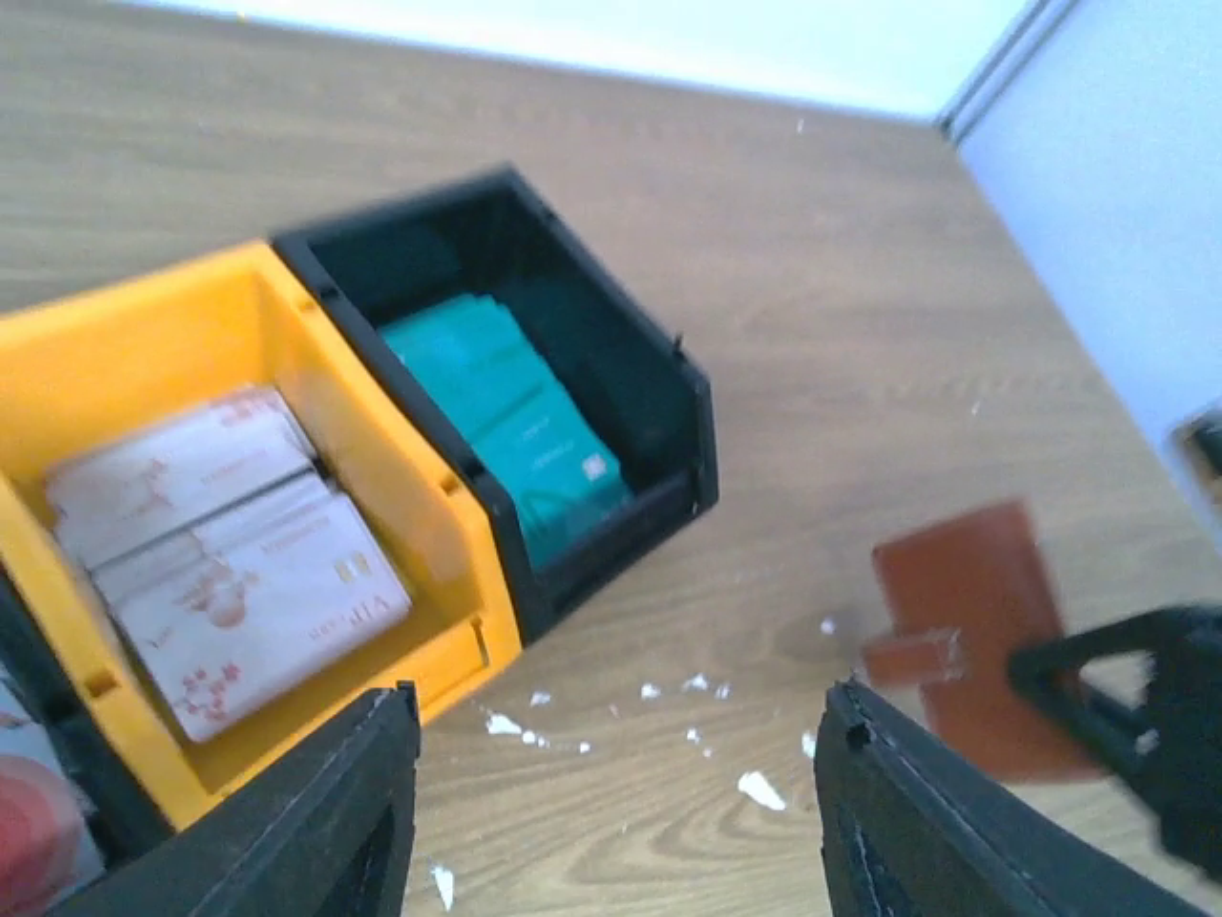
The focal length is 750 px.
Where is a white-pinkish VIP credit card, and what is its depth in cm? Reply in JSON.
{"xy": [235, 629], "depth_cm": 26.6}
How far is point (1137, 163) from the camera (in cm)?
59.7
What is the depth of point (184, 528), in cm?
27.6
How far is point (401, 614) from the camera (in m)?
0.295
